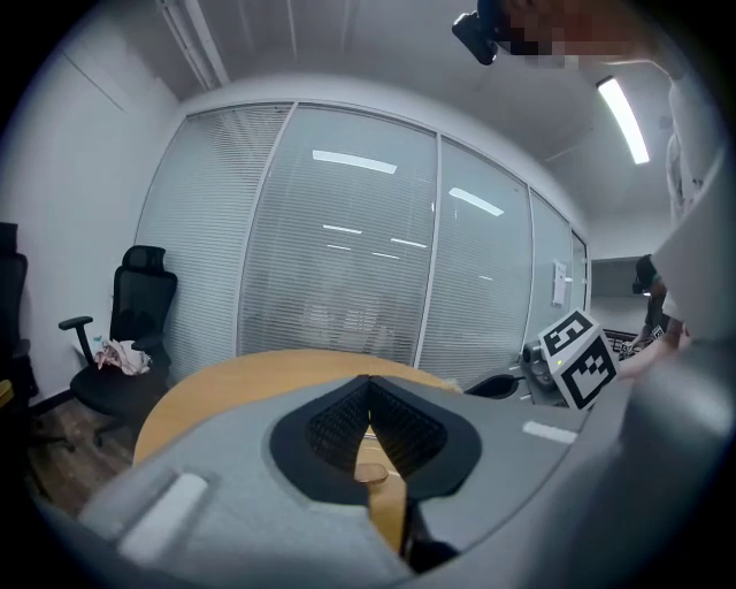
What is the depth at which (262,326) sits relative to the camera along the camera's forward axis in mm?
886

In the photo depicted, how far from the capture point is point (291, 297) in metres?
0.91

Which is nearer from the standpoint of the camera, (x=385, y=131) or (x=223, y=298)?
(x=223, y=298)

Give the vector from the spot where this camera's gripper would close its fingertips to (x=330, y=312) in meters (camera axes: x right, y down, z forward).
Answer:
(-0.216, 0.073, 0.838)

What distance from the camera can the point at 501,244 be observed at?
115.6 centimetres

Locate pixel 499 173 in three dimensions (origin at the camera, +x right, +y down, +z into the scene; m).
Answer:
(1.200, -1.064, 1.176)

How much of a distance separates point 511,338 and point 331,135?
2.08m

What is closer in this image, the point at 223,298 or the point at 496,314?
the point at 223,298

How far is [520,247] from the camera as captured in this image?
1.20m

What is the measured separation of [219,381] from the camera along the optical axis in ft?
1.33

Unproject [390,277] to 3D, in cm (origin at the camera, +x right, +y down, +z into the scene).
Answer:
(13.0, -6.9, 100.2)

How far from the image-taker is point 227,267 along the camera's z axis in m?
0.83

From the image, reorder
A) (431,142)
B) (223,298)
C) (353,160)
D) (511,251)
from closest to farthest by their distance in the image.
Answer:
(223,298)
(353,160)
(431,142)
(511,251)

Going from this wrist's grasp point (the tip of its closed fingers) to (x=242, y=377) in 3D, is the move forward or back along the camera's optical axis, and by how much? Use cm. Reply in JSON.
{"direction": "forward", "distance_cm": 35.6}

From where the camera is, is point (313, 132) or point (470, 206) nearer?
point (313, 132)

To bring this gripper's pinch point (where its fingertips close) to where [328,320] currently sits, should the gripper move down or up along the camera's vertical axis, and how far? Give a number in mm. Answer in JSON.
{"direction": "down", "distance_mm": 119}

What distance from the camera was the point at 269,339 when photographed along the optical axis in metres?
0.89

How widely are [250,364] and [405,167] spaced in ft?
4.57

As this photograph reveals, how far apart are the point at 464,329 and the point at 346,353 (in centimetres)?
80.3

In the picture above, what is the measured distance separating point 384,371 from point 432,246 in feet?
2.55

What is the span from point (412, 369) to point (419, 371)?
0.03 meters

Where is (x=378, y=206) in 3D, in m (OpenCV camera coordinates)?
(0.065, -0.502, 0.985)

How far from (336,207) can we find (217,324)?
99.2cm

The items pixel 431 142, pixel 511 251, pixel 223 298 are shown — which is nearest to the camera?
pixel 223 298

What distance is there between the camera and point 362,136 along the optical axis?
960 millimetres

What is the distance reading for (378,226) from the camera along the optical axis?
987 mm

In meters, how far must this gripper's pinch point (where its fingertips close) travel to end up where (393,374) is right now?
0.69
